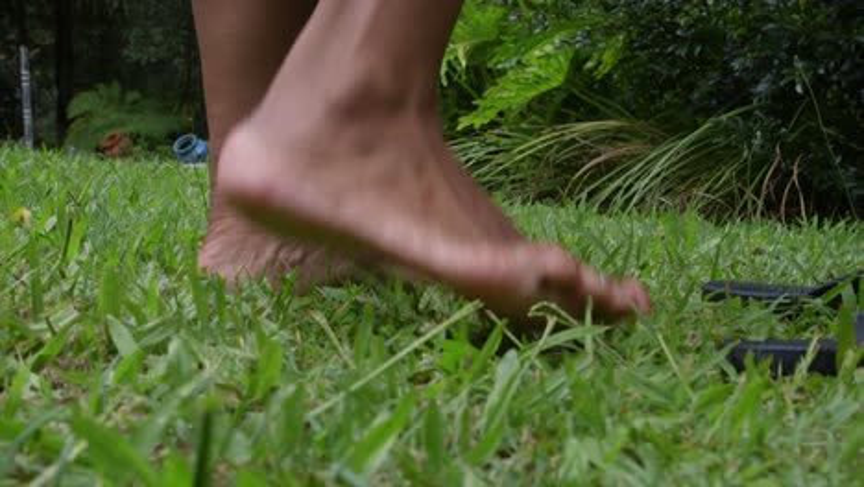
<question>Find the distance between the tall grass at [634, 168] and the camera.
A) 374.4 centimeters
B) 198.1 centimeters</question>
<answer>A</answer>
